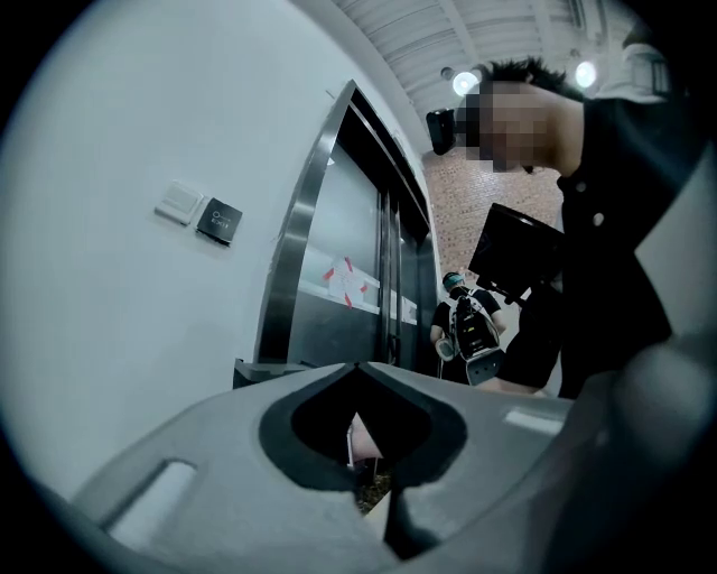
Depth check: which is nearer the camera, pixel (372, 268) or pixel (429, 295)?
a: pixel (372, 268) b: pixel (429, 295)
a
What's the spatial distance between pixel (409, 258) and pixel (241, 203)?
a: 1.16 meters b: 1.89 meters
b
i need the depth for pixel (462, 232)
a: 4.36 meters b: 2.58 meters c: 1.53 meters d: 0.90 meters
b
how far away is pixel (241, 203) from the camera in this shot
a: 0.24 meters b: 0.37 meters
b
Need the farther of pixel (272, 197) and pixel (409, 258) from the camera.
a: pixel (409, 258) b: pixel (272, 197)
a
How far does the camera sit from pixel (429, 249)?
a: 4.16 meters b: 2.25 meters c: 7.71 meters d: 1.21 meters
b
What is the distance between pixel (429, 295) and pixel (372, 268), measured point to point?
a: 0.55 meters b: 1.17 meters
b
